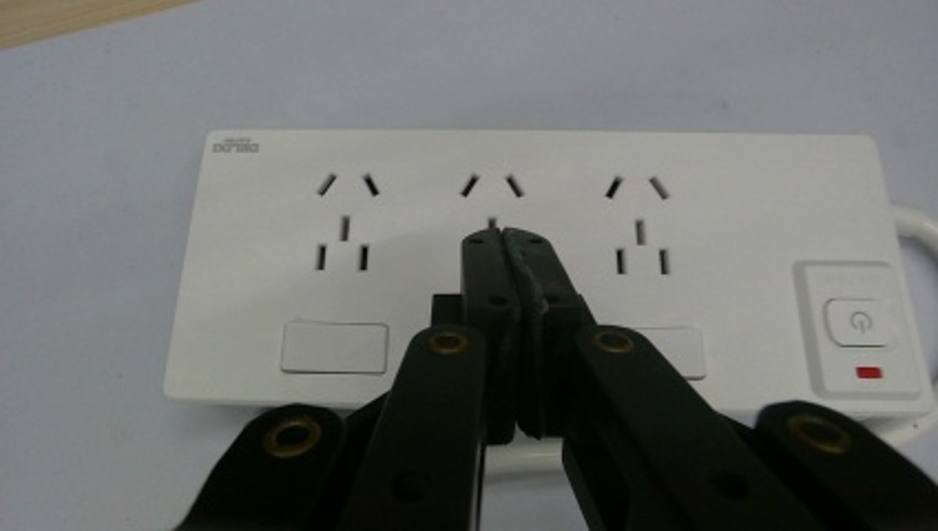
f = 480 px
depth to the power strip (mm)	144
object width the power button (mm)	17
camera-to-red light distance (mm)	129
